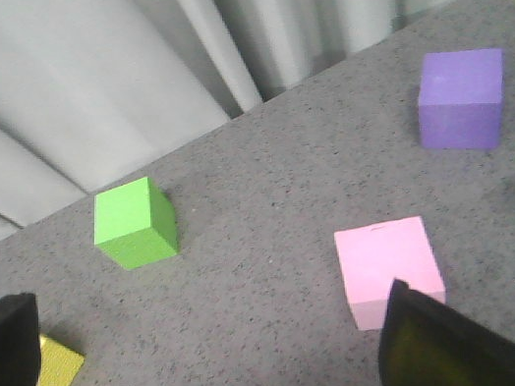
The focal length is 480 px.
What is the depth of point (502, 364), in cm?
6.8
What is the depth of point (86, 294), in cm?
50.3
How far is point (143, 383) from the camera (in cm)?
42.6
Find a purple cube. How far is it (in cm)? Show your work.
Position in the image: (460, 99)
Edge pixels: (460, 51), (460, 147)
Size in the image = 147 - 51 = 96 px
Physical size ≈ 8.0 cm
Distance = focal length × physical size / size in the image = 480 × 8.0 / 96 = 40.0 cm
